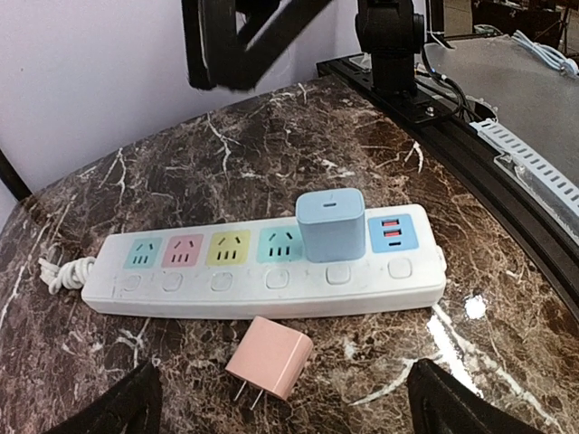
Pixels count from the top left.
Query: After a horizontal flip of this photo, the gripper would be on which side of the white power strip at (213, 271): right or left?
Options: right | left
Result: left
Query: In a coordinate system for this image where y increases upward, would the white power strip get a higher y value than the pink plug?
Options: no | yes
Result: yes
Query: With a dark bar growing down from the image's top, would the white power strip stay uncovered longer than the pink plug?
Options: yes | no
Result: no
